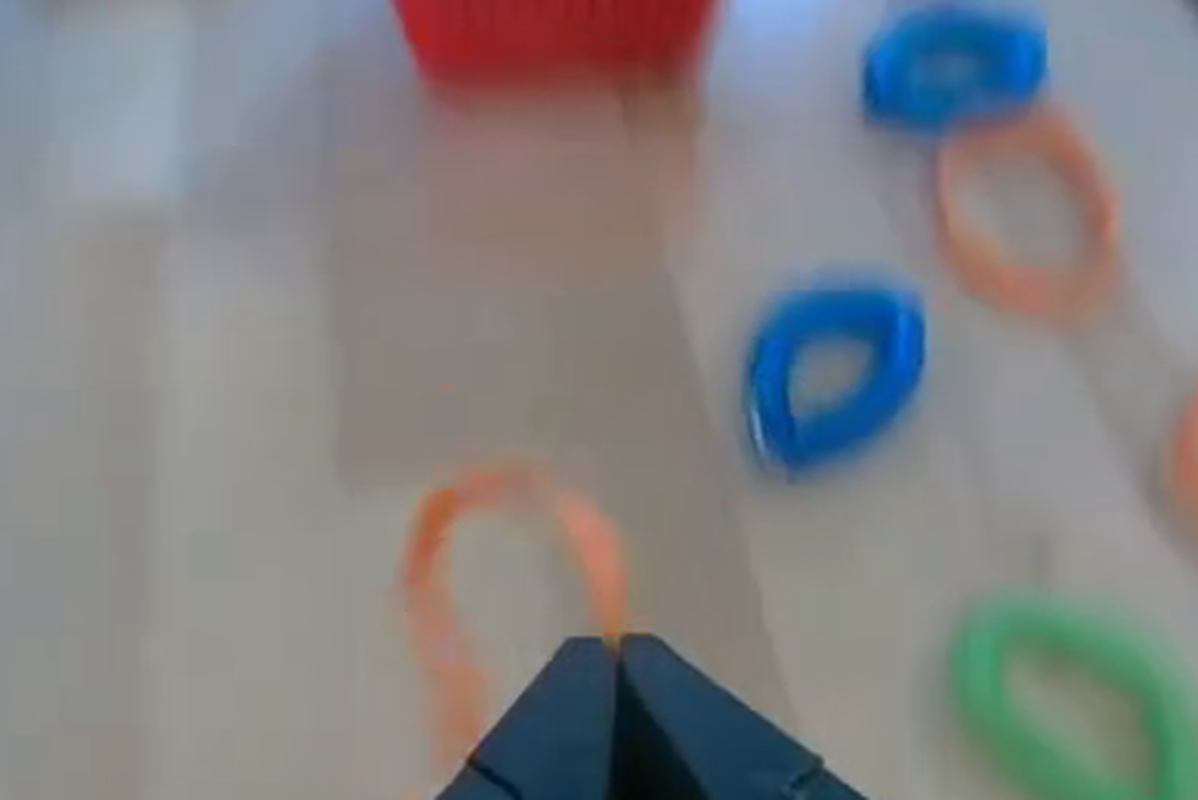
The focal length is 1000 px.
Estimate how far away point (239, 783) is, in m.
0.216
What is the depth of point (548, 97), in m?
0.317
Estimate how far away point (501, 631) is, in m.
0.228
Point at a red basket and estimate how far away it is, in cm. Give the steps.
Pixel: (514, 7)
Endpoints: (399, 13), (708, 13)
Size in pixels = 708 − 399 = 309 px
Actual size ≈ 9.1 cm
Distance = focal length × actual size / size in pixels = 1000 × 9.1 / 309 = 29.4 cm
